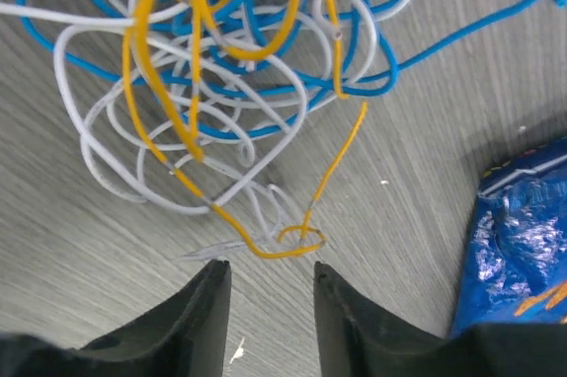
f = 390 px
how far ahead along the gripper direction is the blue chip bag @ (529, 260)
27 mm
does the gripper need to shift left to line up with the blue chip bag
no
